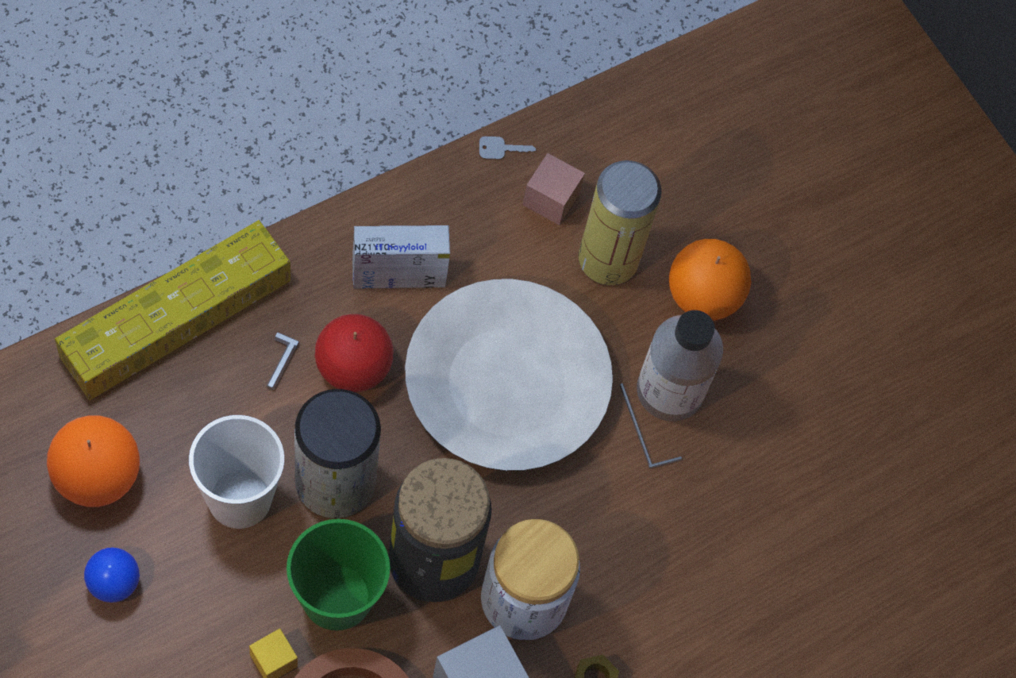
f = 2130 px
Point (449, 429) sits 1.75 m from the camera.
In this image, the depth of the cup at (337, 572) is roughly 1.71 m.
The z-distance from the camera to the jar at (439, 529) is 1.58 m.
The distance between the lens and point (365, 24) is 2.69 m.
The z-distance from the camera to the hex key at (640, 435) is 1.78 m.
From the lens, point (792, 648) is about 1.72 m away.
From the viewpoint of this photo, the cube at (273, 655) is 1.65 m away.
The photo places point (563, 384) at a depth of 1.79 m.
